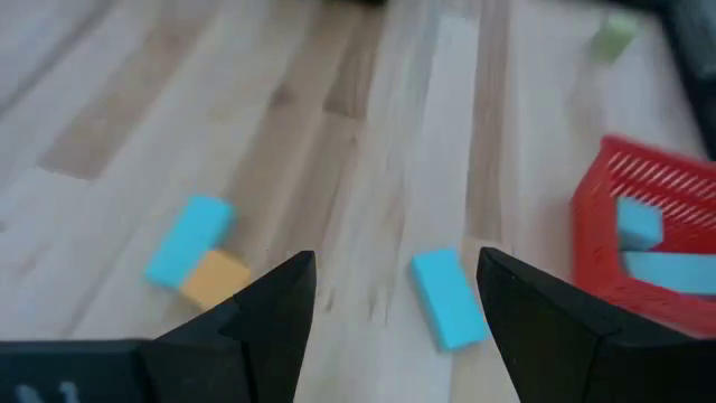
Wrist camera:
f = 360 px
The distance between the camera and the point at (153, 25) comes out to 33.6 cm.
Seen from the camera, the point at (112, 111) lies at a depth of 28.1 cm.
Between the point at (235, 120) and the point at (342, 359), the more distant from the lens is the point at (235, 120).
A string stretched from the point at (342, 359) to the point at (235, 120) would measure 20.0 cm.
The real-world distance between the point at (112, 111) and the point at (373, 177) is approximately 21.2 cm.
